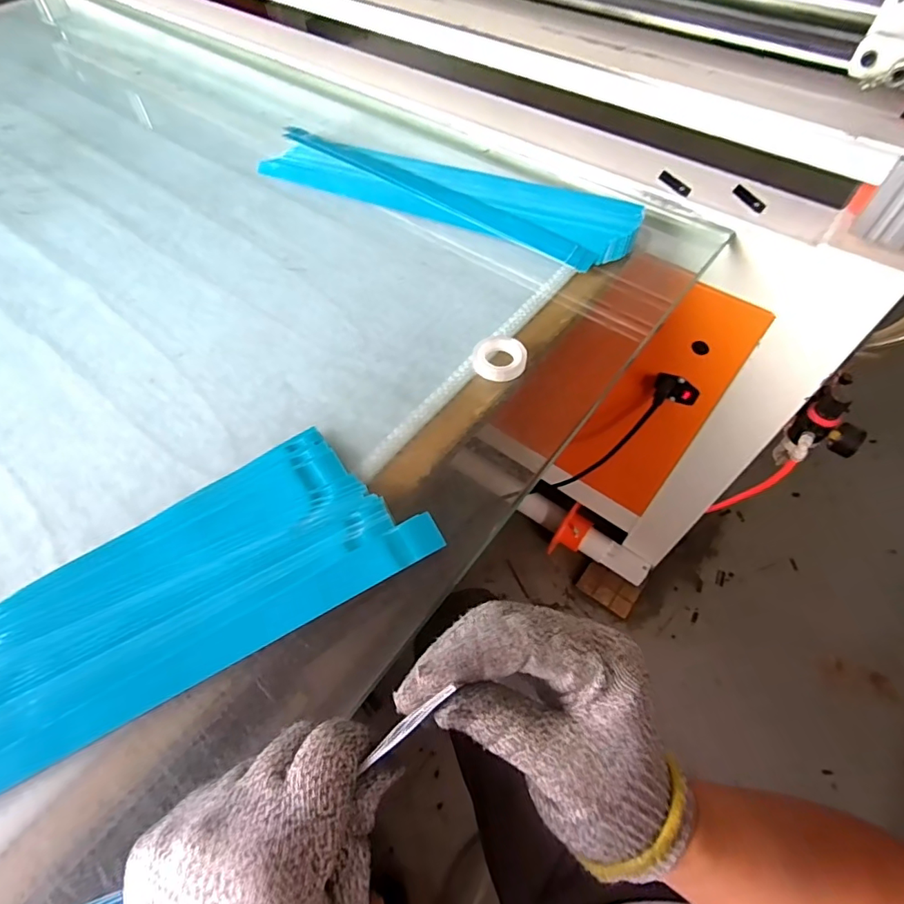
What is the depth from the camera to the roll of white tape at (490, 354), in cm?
41.8
